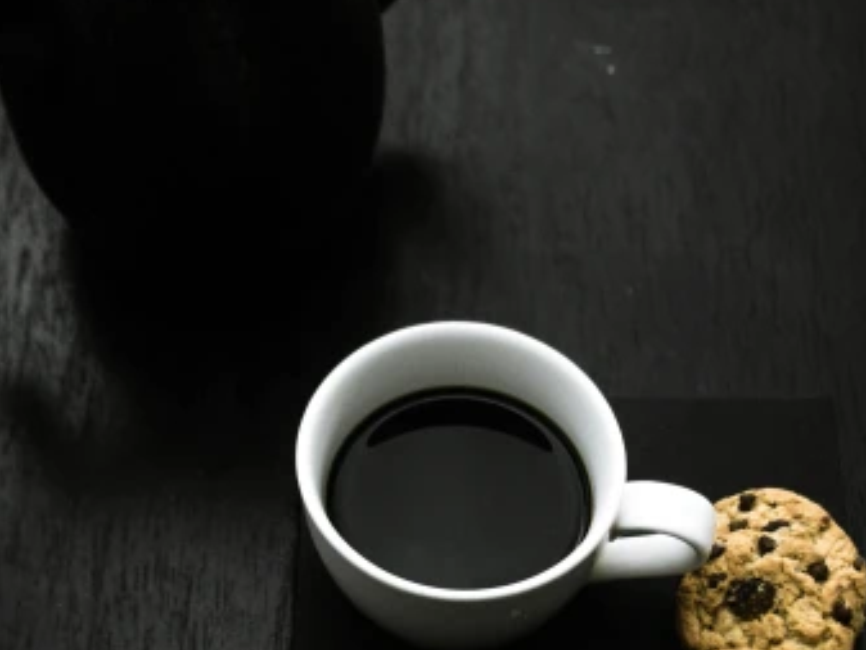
1. Before I do anything, I need to know how wide the chocolate chip cookie at (777, 584) is. I need it in inches.
1.8 inches, roughly.
2. Judging by the image, how wide do you think the white ceramic cup is in inches?
About 3.4 inches.
3. Quick one: depth of the white ceramic cup in inches?
Roughly 27.3 inches from the viewpoint.
4. From the camera, how far is the chocolate chip cookie at (777, 584) in inches?
Somewhere near 27.6 inches.
